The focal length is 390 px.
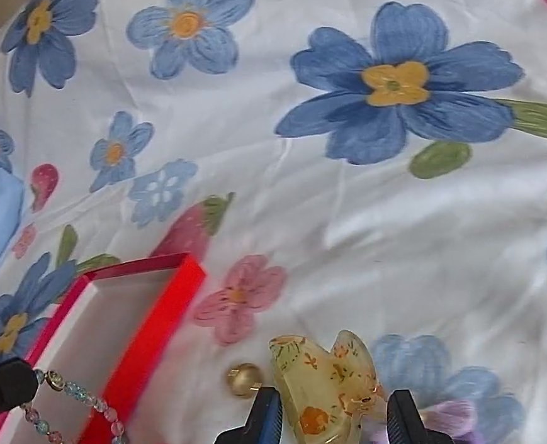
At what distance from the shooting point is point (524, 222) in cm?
21.0

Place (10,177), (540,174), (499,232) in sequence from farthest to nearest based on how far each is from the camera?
(10,177) > (540,174) > (499,232)

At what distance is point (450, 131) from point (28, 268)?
64.3cm

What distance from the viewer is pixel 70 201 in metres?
0.616

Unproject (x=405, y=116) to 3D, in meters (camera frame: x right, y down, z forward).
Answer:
(0.131, -0.113, 0.373)

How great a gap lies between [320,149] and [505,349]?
0.909 feet

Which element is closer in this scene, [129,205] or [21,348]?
[21,348]

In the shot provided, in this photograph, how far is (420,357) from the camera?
179 millimetres

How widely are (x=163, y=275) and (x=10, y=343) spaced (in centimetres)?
30.0

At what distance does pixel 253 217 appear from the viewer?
1.133 feet

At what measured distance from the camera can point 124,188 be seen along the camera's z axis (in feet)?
1.706

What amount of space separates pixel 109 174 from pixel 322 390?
56.2 centimetres

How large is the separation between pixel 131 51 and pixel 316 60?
271mm

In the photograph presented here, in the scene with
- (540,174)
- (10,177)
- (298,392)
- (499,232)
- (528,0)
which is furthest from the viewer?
(10,177)

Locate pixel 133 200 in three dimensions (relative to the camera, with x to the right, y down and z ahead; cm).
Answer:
(-19.1, -3.5, 50.6)

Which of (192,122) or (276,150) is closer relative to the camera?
(276,150)

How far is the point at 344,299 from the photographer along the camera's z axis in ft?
0.756

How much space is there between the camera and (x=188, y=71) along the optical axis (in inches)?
20.11

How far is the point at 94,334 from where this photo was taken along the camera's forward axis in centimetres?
35.5

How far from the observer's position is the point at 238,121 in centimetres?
50.2

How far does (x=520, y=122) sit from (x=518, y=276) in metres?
0.192

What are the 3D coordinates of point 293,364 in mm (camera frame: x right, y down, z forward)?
(6, 45, 116)

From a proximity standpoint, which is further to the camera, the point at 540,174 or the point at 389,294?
the point at 540,174
